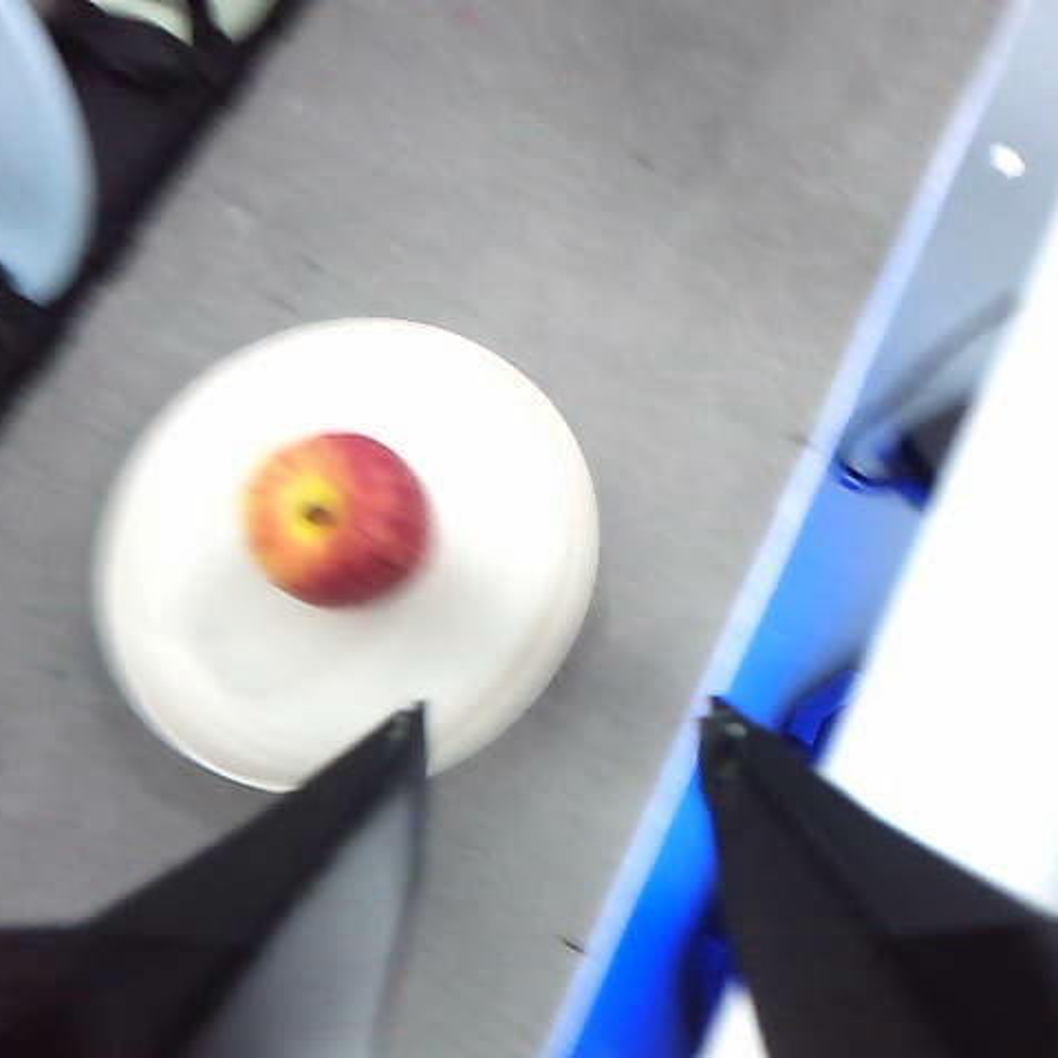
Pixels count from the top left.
(1) In the real world, how wide is the apple?
[a] 17 mm
[b] 67 mm
[c] 42 mm
[d] 26 mm
Solution: b
(2) Estimate depth: the plate near (263, 684).
[a] 814 mm
[b] 406 mm
[c] 575 mm
Solution: b
